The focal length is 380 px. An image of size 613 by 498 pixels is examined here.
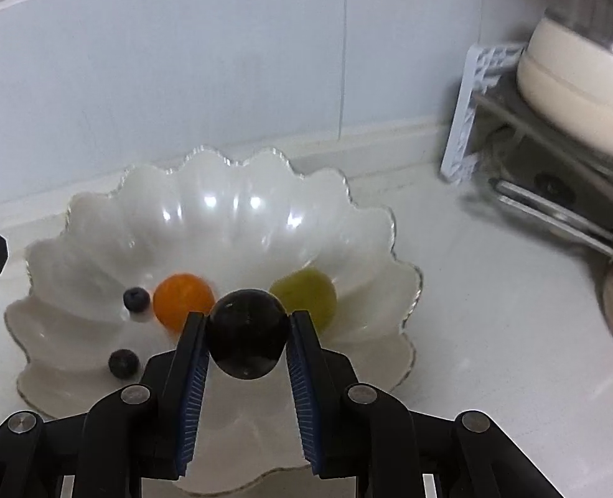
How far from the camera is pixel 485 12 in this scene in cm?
35.1

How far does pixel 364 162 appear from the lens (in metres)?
0.420

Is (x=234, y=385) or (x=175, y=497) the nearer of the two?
(x=175, y=497)

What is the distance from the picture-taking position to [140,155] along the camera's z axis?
1.069 feet

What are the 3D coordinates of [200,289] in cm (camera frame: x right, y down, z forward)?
(-7.5, 3.0, 26.7)

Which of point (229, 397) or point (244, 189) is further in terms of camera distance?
point (244, 189)

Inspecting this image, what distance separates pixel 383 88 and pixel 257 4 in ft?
0.545

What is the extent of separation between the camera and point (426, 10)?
1.073ft

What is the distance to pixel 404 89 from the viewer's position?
389 millimetres

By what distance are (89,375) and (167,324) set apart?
0.070 metres

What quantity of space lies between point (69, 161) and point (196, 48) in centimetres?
15.7

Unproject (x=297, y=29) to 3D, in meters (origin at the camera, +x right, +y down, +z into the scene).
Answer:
(-0.002, -0.192, 0.298)

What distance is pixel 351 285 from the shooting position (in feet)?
0.947

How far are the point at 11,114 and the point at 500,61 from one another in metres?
0.466

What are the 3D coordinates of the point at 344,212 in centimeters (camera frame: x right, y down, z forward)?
(3.1, -2.9, 30.9)

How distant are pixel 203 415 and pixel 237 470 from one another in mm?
69

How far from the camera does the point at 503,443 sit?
0.202 ft

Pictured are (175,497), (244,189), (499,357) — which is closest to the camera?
(175,497)

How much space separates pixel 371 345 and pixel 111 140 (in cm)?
27.5

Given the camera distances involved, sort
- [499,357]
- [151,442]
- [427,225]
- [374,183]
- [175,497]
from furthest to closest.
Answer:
[374,183], [427,225], [499,357], [175,497], [151,442]

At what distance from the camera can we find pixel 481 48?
304mm

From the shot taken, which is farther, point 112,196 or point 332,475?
point 112,196

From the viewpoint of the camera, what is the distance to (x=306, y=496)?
0.208 meters
